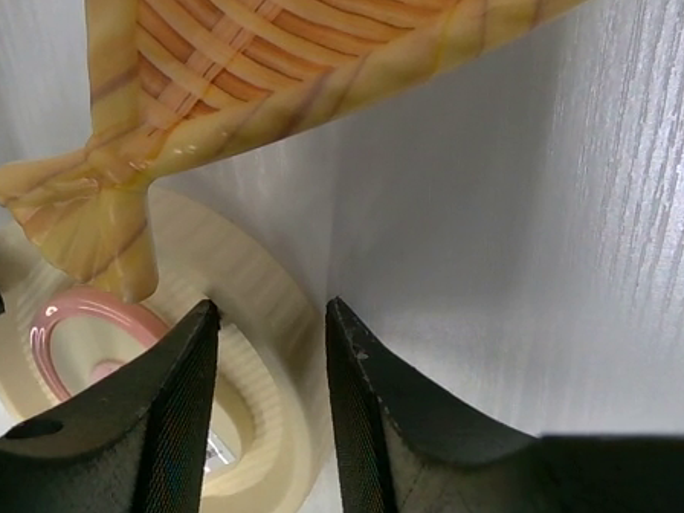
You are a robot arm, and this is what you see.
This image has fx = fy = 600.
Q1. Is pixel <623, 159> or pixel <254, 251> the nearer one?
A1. pixel <623, 159>

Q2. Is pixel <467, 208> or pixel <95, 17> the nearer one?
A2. pixel <95, 17>

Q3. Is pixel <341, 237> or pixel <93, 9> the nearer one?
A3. pixel <93, 9>

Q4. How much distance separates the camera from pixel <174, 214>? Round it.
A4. 14 cm

